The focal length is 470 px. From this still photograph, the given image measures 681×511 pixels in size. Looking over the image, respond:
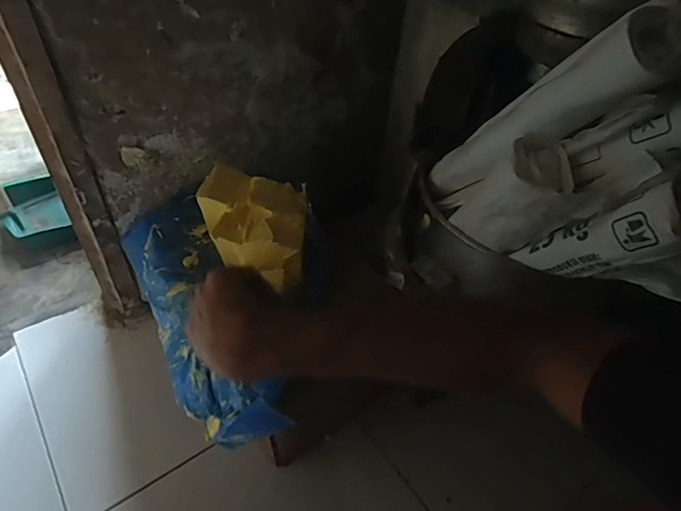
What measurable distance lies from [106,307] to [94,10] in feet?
1.72

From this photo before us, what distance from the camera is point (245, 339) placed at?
363 millimetres

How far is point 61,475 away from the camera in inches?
27.98

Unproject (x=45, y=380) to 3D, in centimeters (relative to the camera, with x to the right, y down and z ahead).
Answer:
(-47.7, 20.4, 81.6)

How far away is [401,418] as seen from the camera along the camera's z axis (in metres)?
0.73

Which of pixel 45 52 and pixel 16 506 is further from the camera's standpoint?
pixel 16 506

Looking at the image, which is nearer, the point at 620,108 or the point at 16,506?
the point at 620,108

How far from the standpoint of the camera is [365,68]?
34.04 inches

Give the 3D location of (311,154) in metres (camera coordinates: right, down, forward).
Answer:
(-0.053, -0.198, 0.910)

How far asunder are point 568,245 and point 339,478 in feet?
1.60

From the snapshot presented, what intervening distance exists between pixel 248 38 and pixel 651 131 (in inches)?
23.28

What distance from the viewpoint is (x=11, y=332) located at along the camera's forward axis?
2.916ft

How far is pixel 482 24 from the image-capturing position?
736 mm

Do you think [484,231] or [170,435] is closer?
[484,231]

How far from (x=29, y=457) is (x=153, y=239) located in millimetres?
355

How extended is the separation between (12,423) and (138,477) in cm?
22.2

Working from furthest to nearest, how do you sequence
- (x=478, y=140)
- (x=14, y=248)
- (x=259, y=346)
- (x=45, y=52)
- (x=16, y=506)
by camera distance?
(x=14, y=248)
(x=16, y=506)
(x=45, y=52)
(x=478, y=140)
(x=259, y=346)

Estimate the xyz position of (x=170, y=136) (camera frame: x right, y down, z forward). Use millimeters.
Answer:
(-264, -188, 756)

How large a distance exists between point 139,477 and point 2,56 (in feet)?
1.95

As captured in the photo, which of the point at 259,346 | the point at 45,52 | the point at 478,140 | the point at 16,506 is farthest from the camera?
the point at 16,506

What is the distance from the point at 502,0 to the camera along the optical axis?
516 millimetres

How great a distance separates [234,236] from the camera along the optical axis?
2.287 feet

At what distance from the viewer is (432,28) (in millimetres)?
655
